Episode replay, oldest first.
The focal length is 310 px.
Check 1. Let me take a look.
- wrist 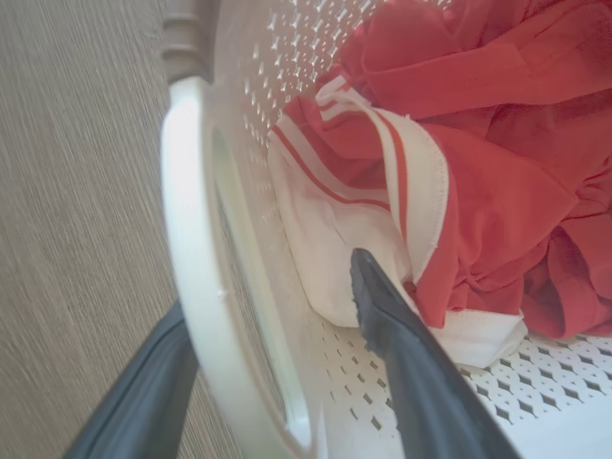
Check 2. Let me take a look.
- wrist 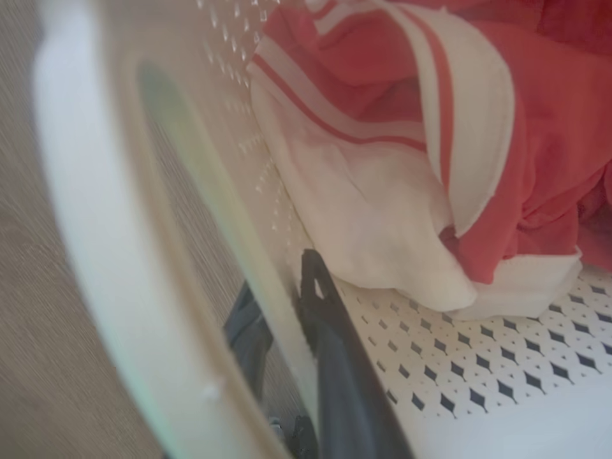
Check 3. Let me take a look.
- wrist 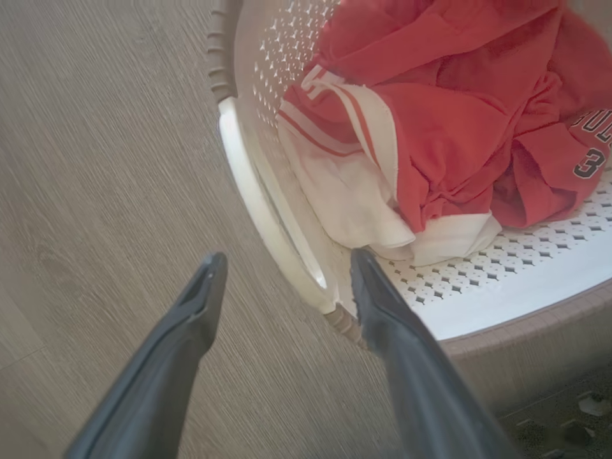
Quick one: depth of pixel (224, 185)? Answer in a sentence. The z-distance from the camera to pixel (224, 185) is 295 millimetres.
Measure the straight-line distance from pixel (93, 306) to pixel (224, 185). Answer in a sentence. Measured in 3D, the distance from pixel (93, 306) to pixel (224, 185) is 203 millimetres.
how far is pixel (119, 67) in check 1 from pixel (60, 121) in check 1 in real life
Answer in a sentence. Pixel (60, 121) in check 1 and pixel (119, 67) in check 1 are 59 millimetres apart.
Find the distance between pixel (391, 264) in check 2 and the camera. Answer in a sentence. The camera sees pixel (391, 264) in check 2 at a depth of 138 millimetres.
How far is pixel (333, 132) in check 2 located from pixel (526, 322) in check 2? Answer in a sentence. Going straight from pixel (333, 132) in check 2 to pixel (526, 322) in check 2 covers 134 millimetres.
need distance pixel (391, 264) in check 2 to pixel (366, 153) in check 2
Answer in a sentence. Pixel (391, 264) in check 2 and pixel (366, 153) in check 2 sit about 50 millimetres from each other.
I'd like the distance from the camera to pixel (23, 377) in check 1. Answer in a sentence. Pixel (23, 377) in check 1 has a depth from the camera of 244 millimetres.
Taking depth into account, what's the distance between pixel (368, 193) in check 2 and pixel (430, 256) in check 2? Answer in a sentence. The distance of pixel (368, 193) in check 2 from pixel (430, 256) in check 2 is about 37 millimetres.
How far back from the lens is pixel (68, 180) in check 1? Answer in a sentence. From where the picture was taken, pixel (68, 180) in check 1 is about 223 millimetres away.
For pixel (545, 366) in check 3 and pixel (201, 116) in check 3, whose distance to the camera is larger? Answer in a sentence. Between pixel (545, 366) in check 3 and pixel (201, 116) in check 3, the more distant from the lens is pixel (545, 366) in check 3.
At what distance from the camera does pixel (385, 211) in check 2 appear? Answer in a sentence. Pixel (385, 211) in check 2 is at a depth of 134 millimetres.
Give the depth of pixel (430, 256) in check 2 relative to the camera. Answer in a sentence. Pixel (430, 256) in check 2 has a depth from the camera of 128 millimetres.
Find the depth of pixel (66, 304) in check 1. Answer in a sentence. Along the camera's viewing axis, pixel (66, 304) in check 1 is 237 millimetres out.
